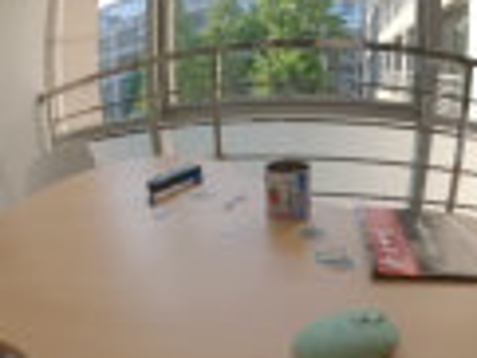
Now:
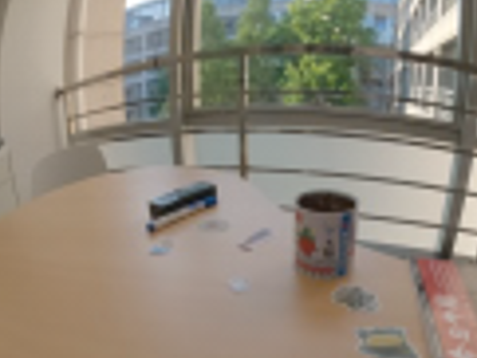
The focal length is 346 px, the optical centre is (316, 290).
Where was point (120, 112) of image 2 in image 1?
[99, 112]
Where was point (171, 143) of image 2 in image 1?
[150, 138]
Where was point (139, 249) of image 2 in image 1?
[144, 216]
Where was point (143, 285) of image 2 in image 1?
[152, 237]
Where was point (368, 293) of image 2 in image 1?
[322, 228]
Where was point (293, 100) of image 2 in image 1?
[264, 92]
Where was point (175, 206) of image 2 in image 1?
[169, 183]
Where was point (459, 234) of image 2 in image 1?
[423, 205]
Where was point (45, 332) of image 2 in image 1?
[74, 276]
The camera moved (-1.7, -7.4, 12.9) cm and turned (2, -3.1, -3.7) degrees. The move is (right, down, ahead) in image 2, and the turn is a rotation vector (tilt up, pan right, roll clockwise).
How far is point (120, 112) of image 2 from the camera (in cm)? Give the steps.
In image 1: (99, 112)
Lens distortion: too large to triangulate
Depth by eye ≈ 170.1 cm
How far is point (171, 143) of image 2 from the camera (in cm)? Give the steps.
In image 1: (150, 138)
Lens distortion: too large to triangulate
Depth by eye ≈ 170.7 cm
